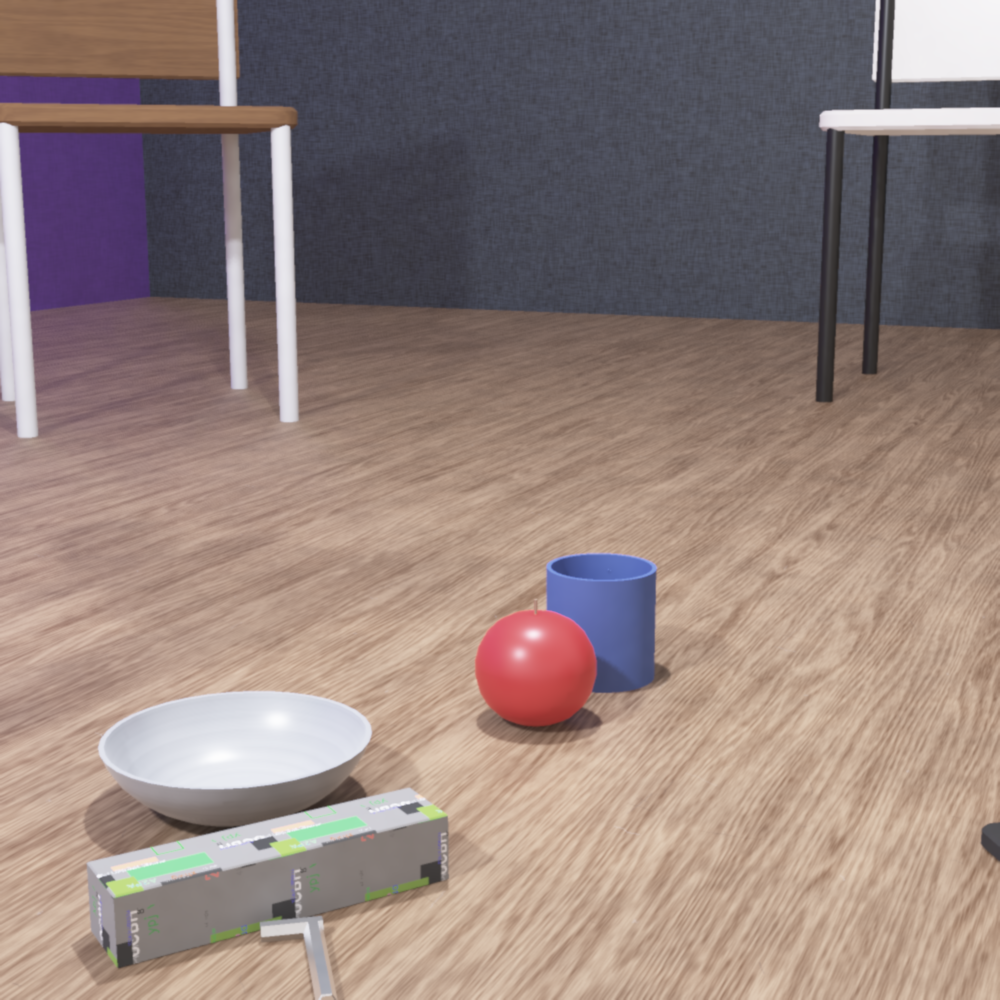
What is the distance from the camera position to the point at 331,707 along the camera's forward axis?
96.6 cm

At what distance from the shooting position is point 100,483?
1.85 metres

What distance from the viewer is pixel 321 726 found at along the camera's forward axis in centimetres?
96.6

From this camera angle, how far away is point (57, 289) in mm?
4219

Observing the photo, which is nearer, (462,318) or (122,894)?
(122,894)

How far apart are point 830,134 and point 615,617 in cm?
152.5

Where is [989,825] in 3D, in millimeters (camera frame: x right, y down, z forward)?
(273, 182, 854)

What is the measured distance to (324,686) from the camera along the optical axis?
44.21 inches

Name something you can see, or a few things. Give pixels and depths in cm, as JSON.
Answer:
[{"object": "box", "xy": [264, 874], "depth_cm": 75.7}, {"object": "hex key", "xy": [313, 949], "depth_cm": 72.7}]

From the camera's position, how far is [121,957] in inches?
28.55

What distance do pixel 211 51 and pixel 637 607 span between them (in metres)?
1.75

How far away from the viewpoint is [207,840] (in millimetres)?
777

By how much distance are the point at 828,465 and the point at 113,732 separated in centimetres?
124.1

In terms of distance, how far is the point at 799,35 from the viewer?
3.67m

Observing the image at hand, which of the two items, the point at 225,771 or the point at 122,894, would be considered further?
the point at 225,771

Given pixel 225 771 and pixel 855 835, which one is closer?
pixel 855 835

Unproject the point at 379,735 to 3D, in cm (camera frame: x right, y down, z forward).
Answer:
(-8.1, 15.8, 102.5)

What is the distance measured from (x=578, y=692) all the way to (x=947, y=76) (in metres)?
2.02
